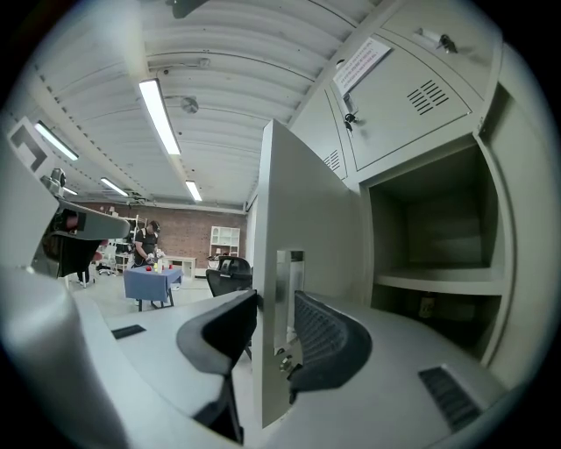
What's the depth to the locker door at 308,218?
0.14 metres.
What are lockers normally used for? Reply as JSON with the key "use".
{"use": "storing belongings securely"}
Give the depth of the surface at 250,131 relative to the camera.
1.70 metres.
What is the depth value of the surface at 226,154?
2.21 metres.
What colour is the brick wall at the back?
Reddish brown
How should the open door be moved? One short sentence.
Hold it gently by its edge and swing it slowly around its hinges.
What is the distance between the camera and the surface at 217,149?
2.04 metres.
